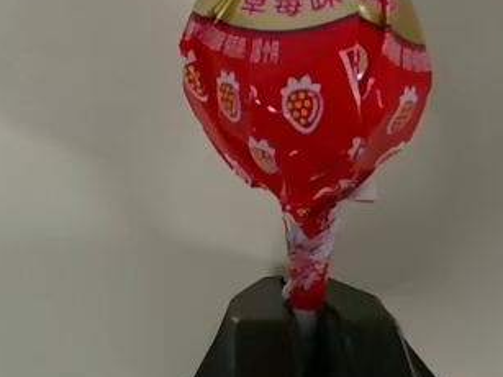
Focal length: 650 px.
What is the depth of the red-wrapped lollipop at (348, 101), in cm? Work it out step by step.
Real span ≈ 2.7 cm
Endpoints: (228, 164), (429, 59)
Span in pixels = √((429 - 228)² + (164 - 59)²) = 227 px
Depth = focal length · real span / span in pixels = 650 · 2.7 / 227 = 7.7 cm
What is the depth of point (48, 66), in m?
0.102
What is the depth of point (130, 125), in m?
0.102
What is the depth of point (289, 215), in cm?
8.0
